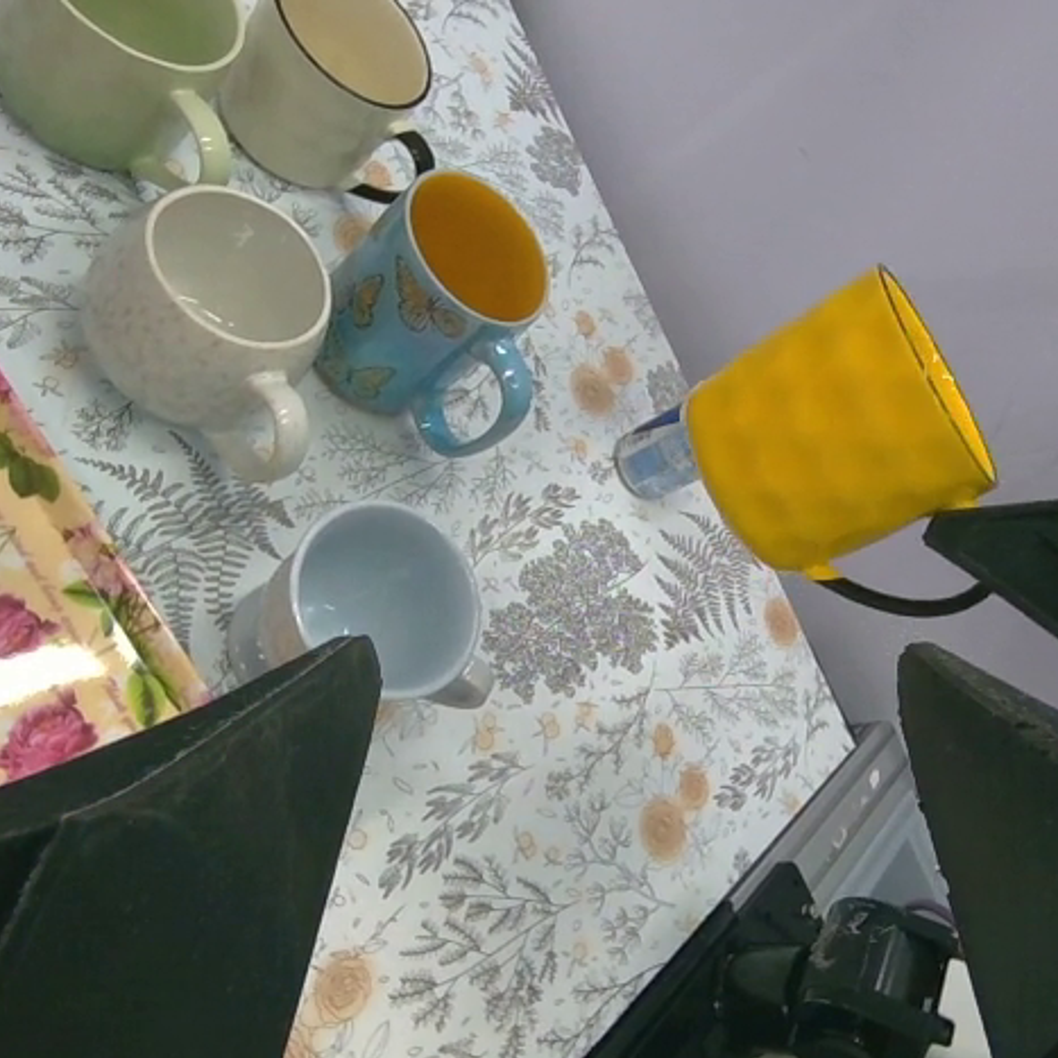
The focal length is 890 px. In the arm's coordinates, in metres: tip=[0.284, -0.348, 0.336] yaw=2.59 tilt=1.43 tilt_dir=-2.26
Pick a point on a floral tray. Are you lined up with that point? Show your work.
Floral tray: at (60, 662)
Where the gripper would land if lowered vertically: (81, 861)
Error right in the picture ≈ -0.030 m
Error up in the picture ≈ 0.072 m
Picture right, in the arm's axes = (cos(yaw), sin(yaw)) = (cos(2.59), sin(2.59)) = (-0.852, 0.524)
Picture up, in the arm's axes = (-sin(yaw), cos(yaw)) = (-0.524, -0.852)
Move = error right · picture right + error up · picture up = -0.030 · (-0.852, 0.524) + 0.072 · (-0.524, -0.852) = (-0.012, -0.077) m
New position = tip + move = (0.284, -0.348) + (-0.012, -0.077) = (0.272, -0.425) m
Length of the move = √((-0.012)² + (-0.077)²) = 0.078 m
Lined up (within 0.02 m)? 0.078 ≥ 0.02, so no
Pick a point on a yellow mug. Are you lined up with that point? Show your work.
Yellow mug: at (834, 436)
Where the gripper would land if lowered vertically: (81, 861)
Error right in the picture ≈ 0.112 m
Error up in the picture ≈ 0.116 m
Picture right, in the arm's axes = (cos(yaw), sin(yaw)) = (cos(2.59), sin(2.59)) = (-0.852, 0.524)
Picture up, in the arm's axes = (-sin(yaw), cos(yaw)) = (-0.524, -0.852)
Move = error right · picture right + error up · picture up = 0.112 · (-0.852, 0.524) + 0.116 · (-0.524, -0.852) = (-0.156, -0.040) m
New position = tip + move = (0.284, -0.348) + (-0.156, -0.040) = (0.128, -0.388) m
Length of the move = √((-0.156)² + (-0.040)²) = 0.161 m
Lined up (within 0.02 m)? 0.161 ≥ 0.02, so no
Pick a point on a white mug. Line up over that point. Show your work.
White mug: at (372, 572)
Where the gripper would land if lowered vertically: (81, 861)
Error right in the picture ≈ 0.068 m
Error up in the picture ≈ 0.129 m
Picture right, in the arm's axes = (cos(yaw), sin(yaw)) = (cos(2.59), sin(2.59)) = (-0.852, 0.524)
Picture up, in the arm's axes = (-sin(yaw), cos(yaw)) = (-0.524, -0.852)
Move = error right · picture right + error up · picture up = 0.068 · (-0.852, 0.524) + 0.129 · (-0.524, -0.852) = (-0.126, -0.074) m
New position = tip + move = (0.284, -0.348) + (-0.126, -0.074) = (0.158, -0.422) m
Length of the move = √((-0.126)² + (-0.074)²) = 0.146 m
Lined up before the move (within 0.02 m)? 0.146 ≥ 0.02, so no
